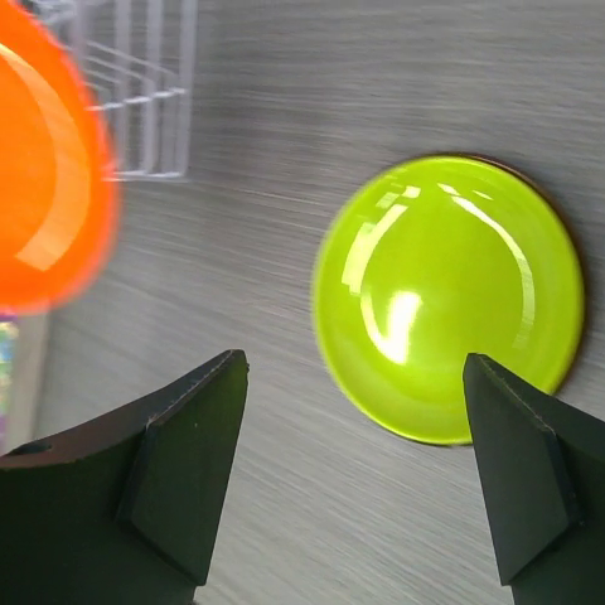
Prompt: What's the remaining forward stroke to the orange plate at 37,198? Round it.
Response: Approximately 10 cm.

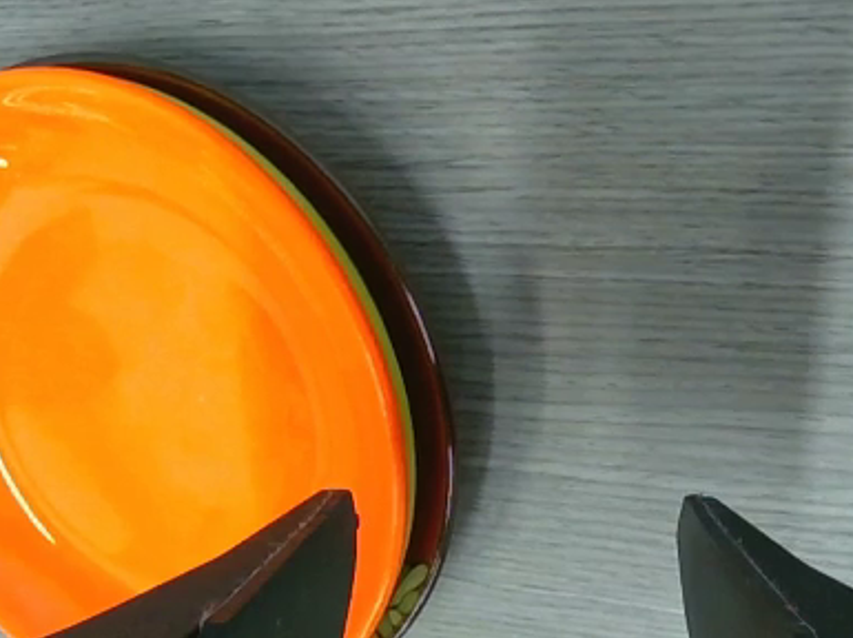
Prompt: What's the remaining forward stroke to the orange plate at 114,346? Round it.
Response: Approximately 6 cm.

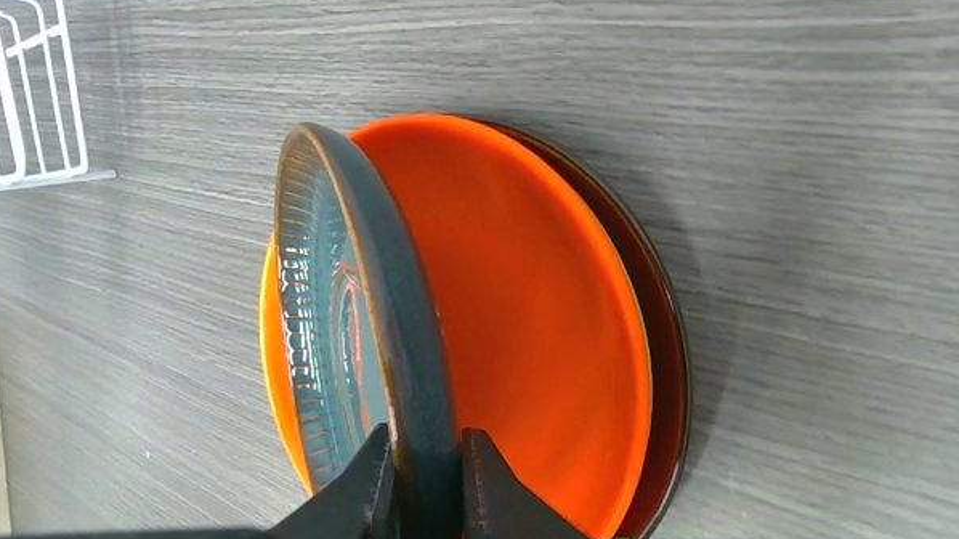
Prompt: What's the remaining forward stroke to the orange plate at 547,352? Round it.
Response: Approximately 3 cm.

